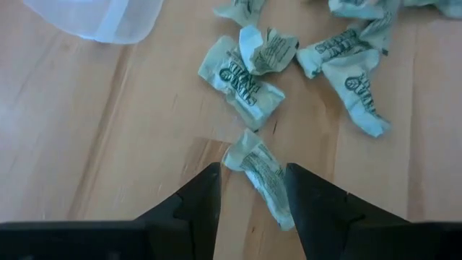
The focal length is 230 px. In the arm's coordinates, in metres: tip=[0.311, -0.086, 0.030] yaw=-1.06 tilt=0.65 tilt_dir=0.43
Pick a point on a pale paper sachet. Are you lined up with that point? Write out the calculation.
Pale paper sachet: pixel (254, 97)
Going straight down, the gripper lands at: (249, 177)
Gap right in the image ≈ 0.003 m
Gap up in the image ≈ 0.046 m
Image right, in the arm's axes = (cos(yaw), sin(yaw)) = (cos(-1.06), sin(-1.06)) = (0.489, -0.872)
Image up, in the arm's axes = (-sin(yaw), cos(yaw)) = (0.872, 0.489)
Move = gap right · image right + gap up · image up = 0.003 · (0.489, -0.872) + 0.046 · (0.872, 0.489) = (0.042, 0.020) m
New position = tip + move = (0.311, -0.086) + (0.042, 0.020) = (0.353, -0.066) m
Length of the move = √(0.042² + 0.020²) = 0.047 m
Lined up (within 0.02 m)? 0.047 ≥ 0.02, so no
